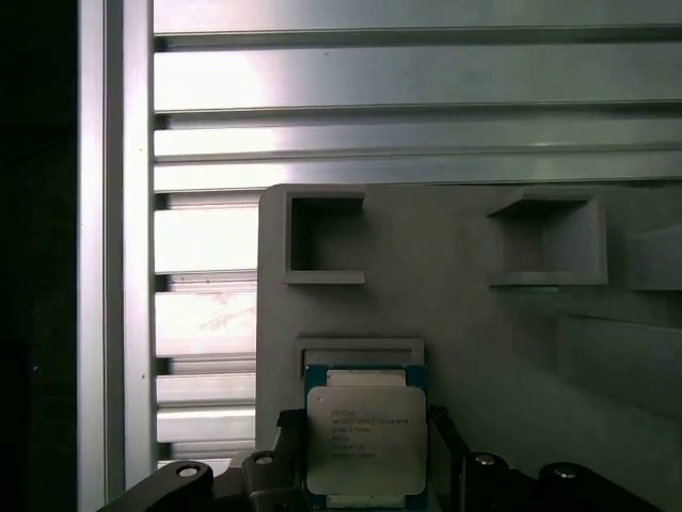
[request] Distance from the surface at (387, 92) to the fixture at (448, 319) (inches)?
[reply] 4.5
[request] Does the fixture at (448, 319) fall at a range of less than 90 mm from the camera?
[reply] no
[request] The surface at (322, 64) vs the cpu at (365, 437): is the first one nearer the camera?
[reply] no
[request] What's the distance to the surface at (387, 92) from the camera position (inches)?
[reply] 8.3
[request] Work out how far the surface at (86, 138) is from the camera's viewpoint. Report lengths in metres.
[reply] 0.205
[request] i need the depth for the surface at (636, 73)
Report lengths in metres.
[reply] 0.214
